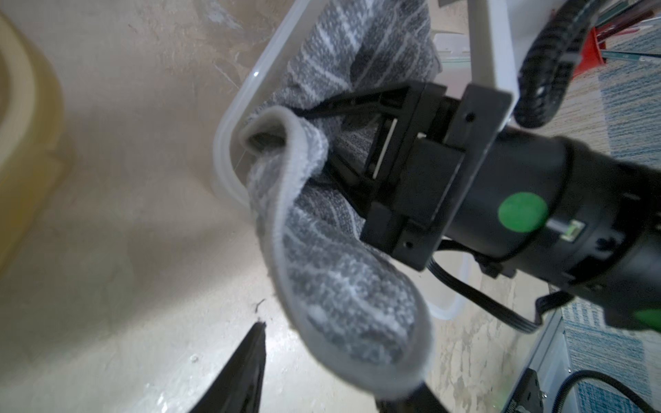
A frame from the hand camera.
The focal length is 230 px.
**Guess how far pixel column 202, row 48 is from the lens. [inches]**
About 5.6 in

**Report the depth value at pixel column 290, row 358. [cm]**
About 15.9 cm

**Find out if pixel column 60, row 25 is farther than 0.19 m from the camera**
No

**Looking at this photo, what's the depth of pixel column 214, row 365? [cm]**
About 13.4 cm

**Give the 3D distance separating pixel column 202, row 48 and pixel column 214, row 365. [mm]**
About 179 mm

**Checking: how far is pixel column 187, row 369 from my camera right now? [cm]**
About 12.7 cm

